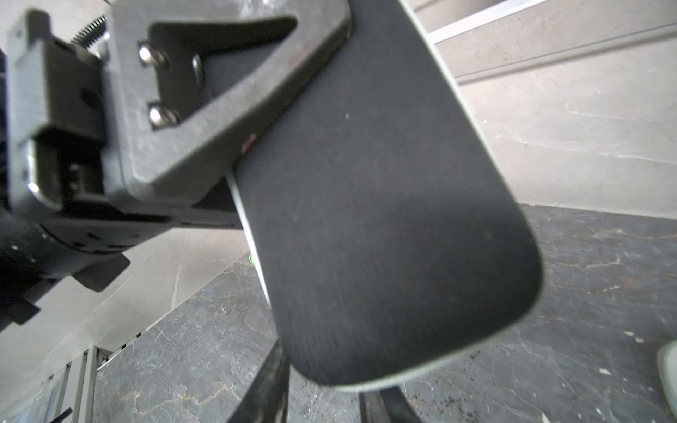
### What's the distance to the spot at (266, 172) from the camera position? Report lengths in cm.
6.8 centimetres

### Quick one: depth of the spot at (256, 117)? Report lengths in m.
0.066 metres

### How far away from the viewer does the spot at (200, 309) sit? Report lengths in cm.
49.7 centimetres

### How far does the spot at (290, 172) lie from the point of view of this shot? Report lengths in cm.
6.6 centimetres

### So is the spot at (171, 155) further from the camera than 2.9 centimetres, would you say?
Yep

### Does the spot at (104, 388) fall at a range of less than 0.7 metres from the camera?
Yep

